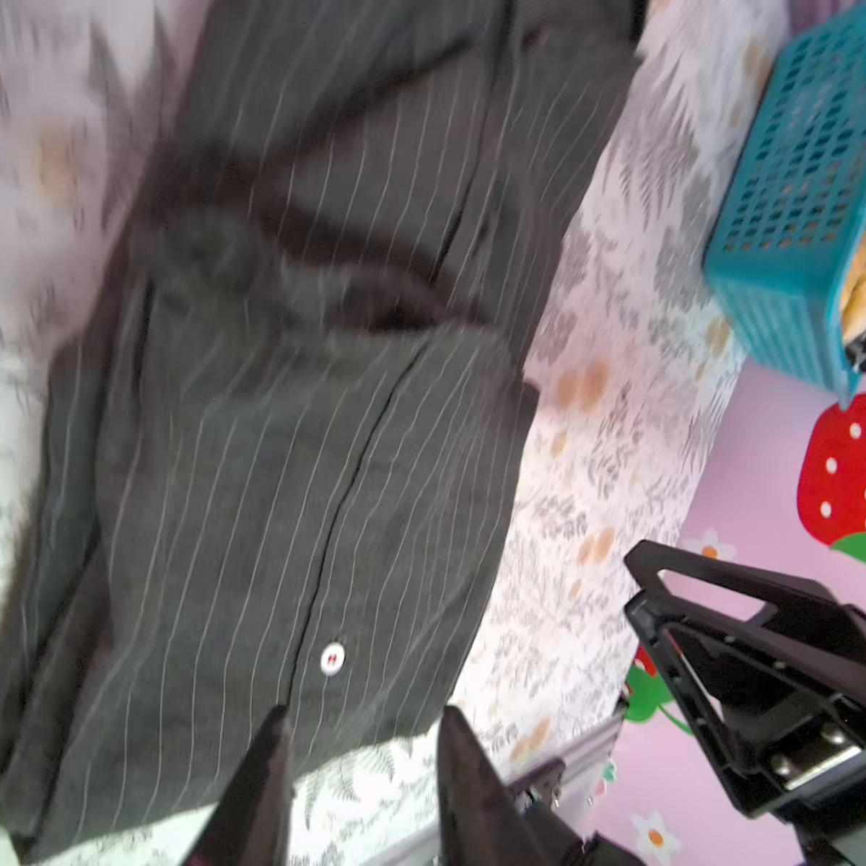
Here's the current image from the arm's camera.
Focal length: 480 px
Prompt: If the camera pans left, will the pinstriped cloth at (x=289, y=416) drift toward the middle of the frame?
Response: Yes

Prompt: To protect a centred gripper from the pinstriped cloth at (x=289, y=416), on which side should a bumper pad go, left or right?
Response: Left

